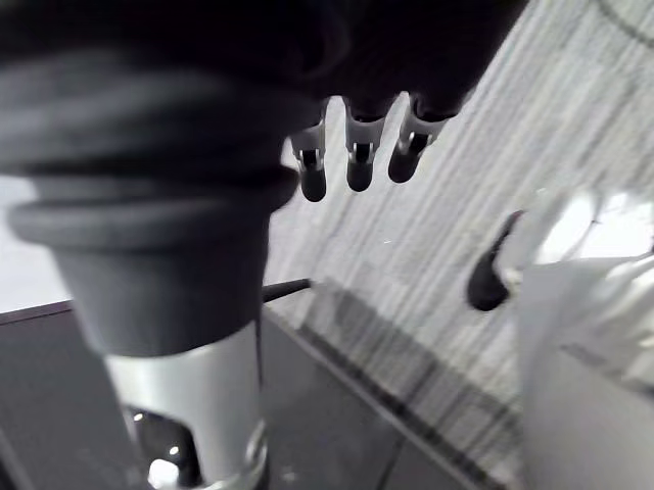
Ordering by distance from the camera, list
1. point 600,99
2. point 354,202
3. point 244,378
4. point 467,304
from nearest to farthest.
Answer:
1. point 244,378
2. point 600,99
3. point 467,304
4. point 354,202

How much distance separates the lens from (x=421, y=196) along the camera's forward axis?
24.17 inches

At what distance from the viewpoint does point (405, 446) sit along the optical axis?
0.397 meters

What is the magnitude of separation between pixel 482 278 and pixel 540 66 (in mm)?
352

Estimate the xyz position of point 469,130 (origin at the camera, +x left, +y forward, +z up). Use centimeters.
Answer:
(-27.0, 55.0, 22.8)

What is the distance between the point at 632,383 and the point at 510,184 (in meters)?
0.503

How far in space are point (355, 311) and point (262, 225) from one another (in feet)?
2.269

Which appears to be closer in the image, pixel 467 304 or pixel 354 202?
pixel 467 304

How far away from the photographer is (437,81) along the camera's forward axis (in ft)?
0.247

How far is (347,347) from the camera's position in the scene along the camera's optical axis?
75.7cm

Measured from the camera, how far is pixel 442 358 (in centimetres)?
63.8

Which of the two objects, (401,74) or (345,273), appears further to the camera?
(345,273)

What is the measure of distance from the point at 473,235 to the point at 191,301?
0.604 m

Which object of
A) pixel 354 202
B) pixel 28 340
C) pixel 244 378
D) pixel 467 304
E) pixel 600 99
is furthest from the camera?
pixel 354 202

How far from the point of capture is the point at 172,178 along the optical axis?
4.8 centimetres

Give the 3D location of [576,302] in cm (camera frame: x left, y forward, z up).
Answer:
(-12.6, 14.9, -2.2)

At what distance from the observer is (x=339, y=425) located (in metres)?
0.379

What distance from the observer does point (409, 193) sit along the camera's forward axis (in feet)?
2.054

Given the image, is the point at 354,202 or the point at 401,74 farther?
the point at 354,202

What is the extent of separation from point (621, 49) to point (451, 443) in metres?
0.749

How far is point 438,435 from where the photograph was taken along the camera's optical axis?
66.3cm

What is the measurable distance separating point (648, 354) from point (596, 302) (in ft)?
0.111

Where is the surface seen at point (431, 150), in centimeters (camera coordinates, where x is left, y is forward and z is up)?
(-21.7, 58.9, 20.5)
